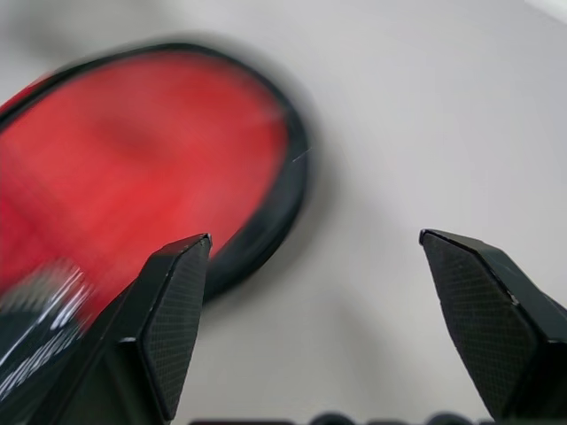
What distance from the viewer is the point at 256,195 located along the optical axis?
191mm

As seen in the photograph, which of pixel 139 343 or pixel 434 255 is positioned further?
pixel 434 255

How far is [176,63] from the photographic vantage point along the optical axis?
23.1 centimetres

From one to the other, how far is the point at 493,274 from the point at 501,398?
0.078ft

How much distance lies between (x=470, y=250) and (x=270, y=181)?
12.8 centimetres

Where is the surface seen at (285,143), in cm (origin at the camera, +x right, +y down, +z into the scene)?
(0.4, -4.1, 20.8)

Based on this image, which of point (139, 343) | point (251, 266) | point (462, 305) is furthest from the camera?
point (251, 266)

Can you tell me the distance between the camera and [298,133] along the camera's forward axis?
8.49 inches

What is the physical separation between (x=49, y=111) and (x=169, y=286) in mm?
206

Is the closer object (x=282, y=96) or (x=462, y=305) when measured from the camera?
(x=462, y=305)

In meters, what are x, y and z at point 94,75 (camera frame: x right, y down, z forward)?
(-0.119, -0.089, 0.225)

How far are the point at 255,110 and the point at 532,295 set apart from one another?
183 mm

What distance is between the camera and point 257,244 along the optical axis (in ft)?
0.593

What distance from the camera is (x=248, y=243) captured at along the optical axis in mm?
180

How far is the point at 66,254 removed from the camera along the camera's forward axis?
17.7 cm

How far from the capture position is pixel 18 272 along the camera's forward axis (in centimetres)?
16.6

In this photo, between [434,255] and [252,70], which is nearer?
[434,255]

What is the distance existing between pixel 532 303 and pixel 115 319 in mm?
76

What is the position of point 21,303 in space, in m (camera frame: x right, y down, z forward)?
(-0.118, 0.042, 0.160)

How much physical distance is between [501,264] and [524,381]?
2.2 cm

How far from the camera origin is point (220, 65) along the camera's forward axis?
0.760ft

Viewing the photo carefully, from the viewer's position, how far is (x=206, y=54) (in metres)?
0.233

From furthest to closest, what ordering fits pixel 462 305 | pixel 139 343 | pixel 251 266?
pixel 251 266
pixel 462 305
pixel 139 343
